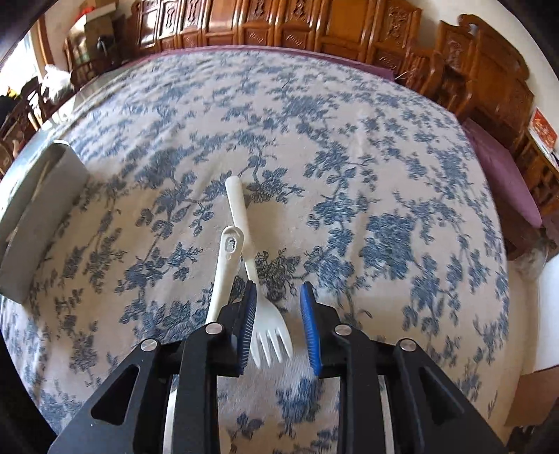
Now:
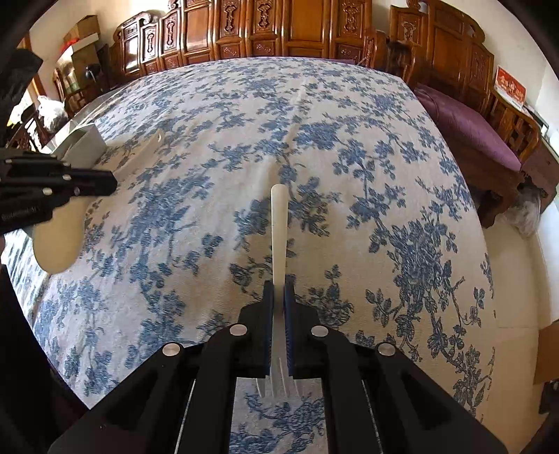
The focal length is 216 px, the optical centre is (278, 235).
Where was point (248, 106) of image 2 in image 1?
[291, 153]
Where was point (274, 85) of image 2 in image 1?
[322, 112]
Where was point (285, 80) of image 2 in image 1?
[336, 104]
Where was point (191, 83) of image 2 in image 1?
[208, 82]
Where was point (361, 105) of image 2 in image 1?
[431, 174]
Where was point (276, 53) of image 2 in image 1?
[308, 47]
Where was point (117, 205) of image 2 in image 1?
[105, 317]
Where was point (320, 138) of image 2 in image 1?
[393, 253]
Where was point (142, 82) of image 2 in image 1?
[150, 66]
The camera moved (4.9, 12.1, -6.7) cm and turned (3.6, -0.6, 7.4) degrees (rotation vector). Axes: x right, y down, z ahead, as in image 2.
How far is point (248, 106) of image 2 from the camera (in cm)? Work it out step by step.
In image 1: (291, 153)
Lens distortion: too large to triangulate
Estimated depth ≈ 27.5 cm
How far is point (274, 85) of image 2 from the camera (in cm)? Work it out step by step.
In image 1: (322, 112)
Lens distortion: too large to triangulate
Estimated depth ≈ 32.5 cm
